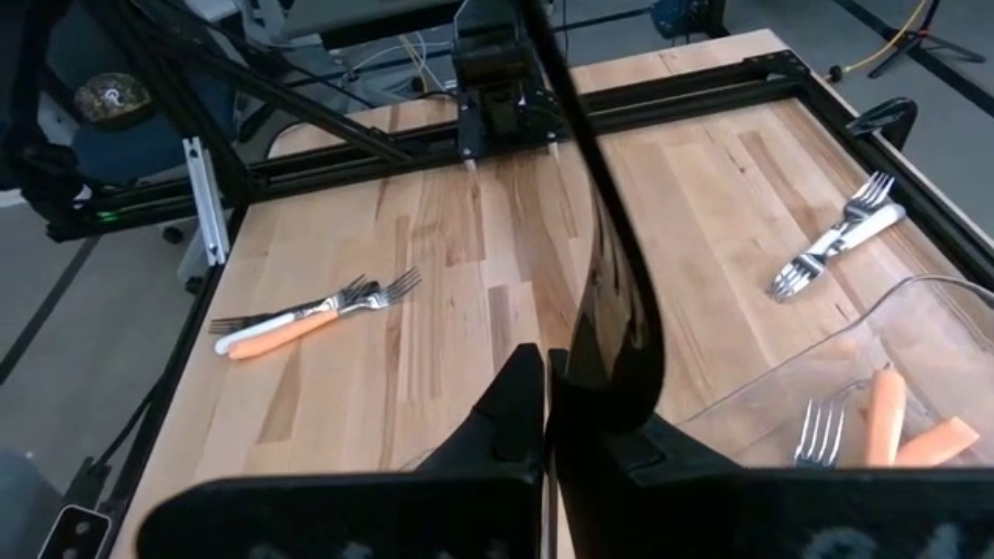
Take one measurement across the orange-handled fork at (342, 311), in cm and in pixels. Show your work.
Physical size ≈ 20.2 cm
Opposite edges: (231, 357), (420, 279)
Size in pixels = sqrt((420 - 231)^2 + (357 - 279)^2) = 204 px
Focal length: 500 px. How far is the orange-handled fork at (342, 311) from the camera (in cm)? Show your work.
Depth = focal length * physical size / size in pixels = 500 * 20.2 / 204 = 49.5 cm
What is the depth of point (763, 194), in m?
0.52
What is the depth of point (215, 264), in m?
0.60
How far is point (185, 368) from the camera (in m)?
0.50
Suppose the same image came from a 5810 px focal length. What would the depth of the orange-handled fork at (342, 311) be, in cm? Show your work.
Depth = focal length * physical size / size in pixels = 5810 * 20.2 / 204 = 575.3 cm
